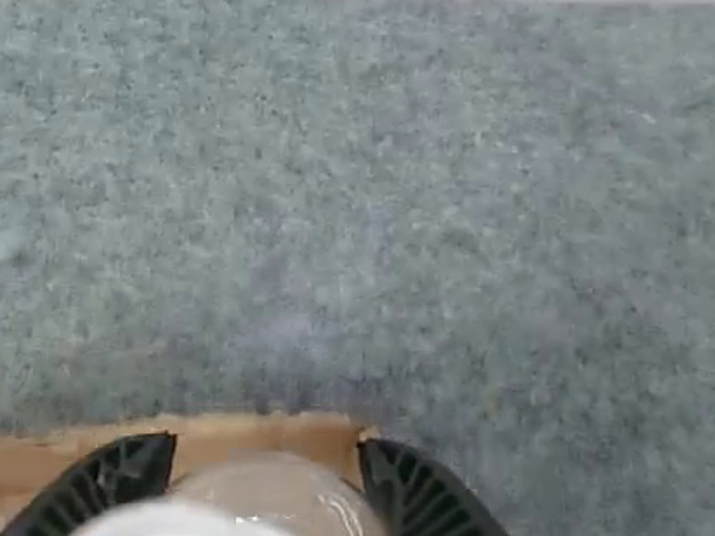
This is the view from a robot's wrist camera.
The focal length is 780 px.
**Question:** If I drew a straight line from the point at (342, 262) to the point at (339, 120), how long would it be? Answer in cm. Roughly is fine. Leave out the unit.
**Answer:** 7

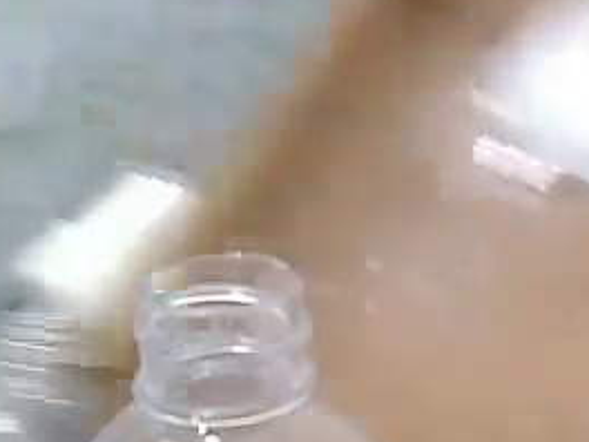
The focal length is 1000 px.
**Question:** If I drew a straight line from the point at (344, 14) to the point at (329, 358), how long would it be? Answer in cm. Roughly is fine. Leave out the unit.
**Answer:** 10

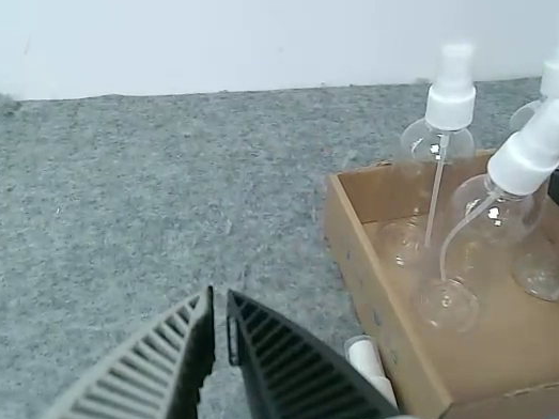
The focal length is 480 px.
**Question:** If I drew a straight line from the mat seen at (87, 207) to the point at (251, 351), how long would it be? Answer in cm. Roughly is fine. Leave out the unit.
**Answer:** 29

